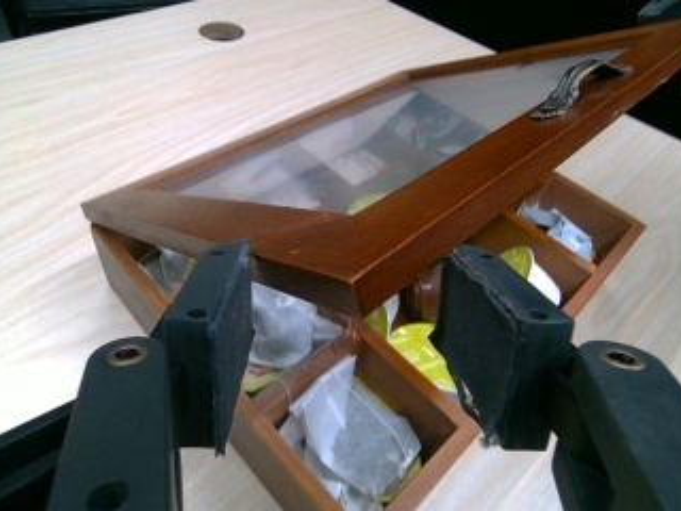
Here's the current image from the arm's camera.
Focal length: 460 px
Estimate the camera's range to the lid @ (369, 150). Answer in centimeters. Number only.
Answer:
22.5
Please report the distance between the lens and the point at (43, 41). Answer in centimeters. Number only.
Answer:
42.8
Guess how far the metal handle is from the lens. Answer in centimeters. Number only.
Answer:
18.2
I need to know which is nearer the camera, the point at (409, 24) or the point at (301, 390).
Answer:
point at (301, 390)
